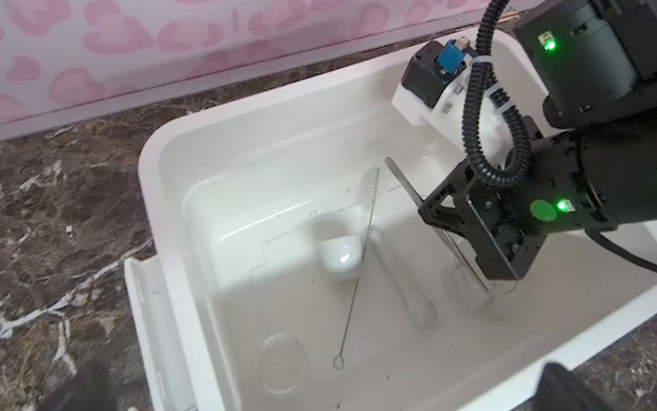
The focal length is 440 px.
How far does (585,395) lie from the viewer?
3.40 inches

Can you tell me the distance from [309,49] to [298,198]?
0.223 metres

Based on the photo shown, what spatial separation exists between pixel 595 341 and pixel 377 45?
0.429 metres

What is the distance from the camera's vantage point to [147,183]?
0.280 m

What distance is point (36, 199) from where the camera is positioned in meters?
0.443

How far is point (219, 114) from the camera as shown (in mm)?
308

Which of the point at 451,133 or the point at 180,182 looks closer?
the point at 451,133

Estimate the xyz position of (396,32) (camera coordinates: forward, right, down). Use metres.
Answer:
(0.603, 0.097, -0.233)

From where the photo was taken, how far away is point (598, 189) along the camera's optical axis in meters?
0.239

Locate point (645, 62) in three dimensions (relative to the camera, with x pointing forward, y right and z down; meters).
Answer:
(0.194, 0.144, -0.061)

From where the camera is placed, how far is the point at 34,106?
19.07 inches

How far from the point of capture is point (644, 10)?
0.599 ft

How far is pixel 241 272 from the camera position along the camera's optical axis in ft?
1.444

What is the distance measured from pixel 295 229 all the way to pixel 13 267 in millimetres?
267

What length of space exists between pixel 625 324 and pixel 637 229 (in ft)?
0.245

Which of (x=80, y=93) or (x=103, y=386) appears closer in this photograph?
(x=103, y=386)

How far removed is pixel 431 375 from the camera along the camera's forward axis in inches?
17.05

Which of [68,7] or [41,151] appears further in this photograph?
[41,151]

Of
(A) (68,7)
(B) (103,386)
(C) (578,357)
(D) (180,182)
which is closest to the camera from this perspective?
(B) (103,386)

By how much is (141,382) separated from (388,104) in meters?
0.313

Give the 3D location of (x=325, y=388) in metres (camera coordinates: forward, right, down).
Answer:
(0.416, -0.003, 0.148)

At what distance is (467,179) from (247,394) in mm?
252

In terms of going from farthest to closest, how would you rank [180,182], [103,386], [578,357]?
[180,182] → [578,357] → [103,386]
